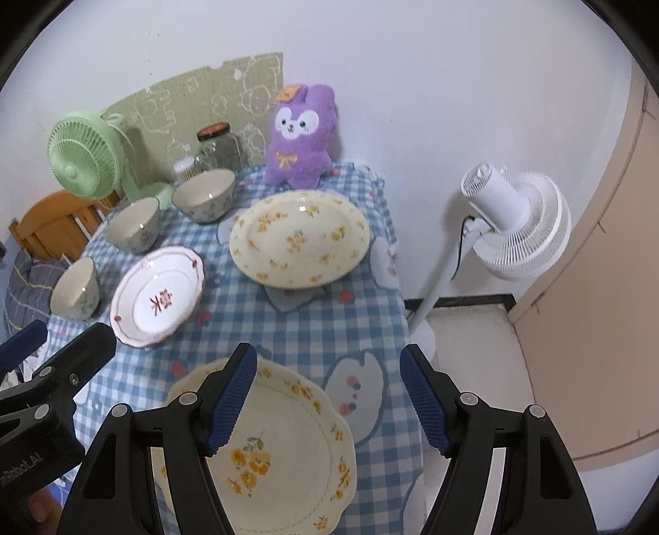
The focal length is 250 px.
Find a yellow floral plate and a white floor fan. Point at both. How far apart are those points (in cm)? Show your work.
Yellow floral plate: pixel (296, 240), depth ≈ 38.9 cm
White floor fan: pixel (520, 235), depth ≈ 42.8 cm
Difference across the image ≈ 46.8 cm
Depth difference = 42.8 - 38.9 = 3.9 cm
Total distance = √(difference across the image² + depth difference²) = √(46.8² + 3.9²) = 47.0 cm
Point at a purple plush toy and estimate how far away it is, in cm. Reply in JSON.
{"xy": [305, 119], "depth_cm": 39.2}
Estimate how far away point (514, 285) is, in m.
1.00
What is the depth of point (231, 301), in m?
0.33
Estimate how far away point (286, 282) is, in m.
0.31
